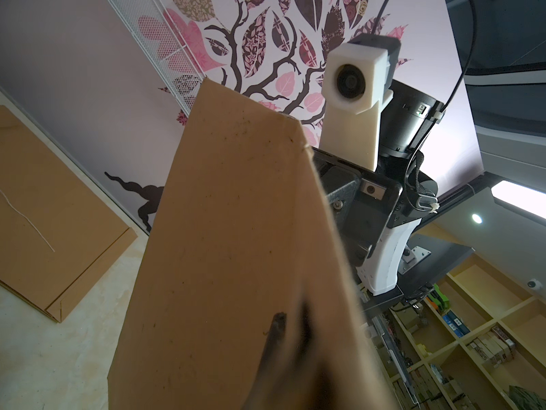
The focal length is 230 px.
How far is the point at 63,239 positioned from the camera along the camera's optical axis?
16.96 inches

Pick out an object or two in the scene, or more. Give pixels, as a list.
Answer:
- file bag (226, 231)

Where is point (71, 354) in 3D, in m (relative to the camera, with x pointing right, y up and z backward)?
(-0.292, -0.203, -0.359)

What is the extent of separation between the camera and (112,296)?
0.456 m

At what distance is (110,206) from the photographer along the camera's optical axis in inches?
22.11

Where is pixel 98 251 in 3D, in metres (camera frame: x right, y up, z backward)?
(-0.343, -0.085, -0.476)

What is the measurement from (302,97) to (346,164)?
1.511 ft

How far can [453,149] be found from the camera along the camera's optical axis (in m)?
0.651

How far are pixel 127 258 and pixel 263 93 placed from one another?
0.475m

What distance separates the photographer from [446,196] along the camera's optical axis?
0.703 metres

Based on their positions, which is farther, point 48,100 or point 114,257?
point 48,100

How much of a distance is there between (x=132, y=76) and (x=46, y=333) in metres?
0.481

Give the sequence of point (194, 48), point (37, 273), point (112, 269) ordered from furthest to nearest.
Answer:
point (194, 48) → point (112, 269) → point (37, 273)

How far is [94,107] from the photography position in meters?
0.552

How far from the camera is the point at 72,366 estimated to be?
353 mm

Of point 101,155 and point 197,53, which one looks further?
point 101,155

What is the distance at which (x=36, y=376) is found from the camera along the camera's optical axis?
1.046 ft

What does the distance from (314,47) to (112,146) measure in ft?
1.799
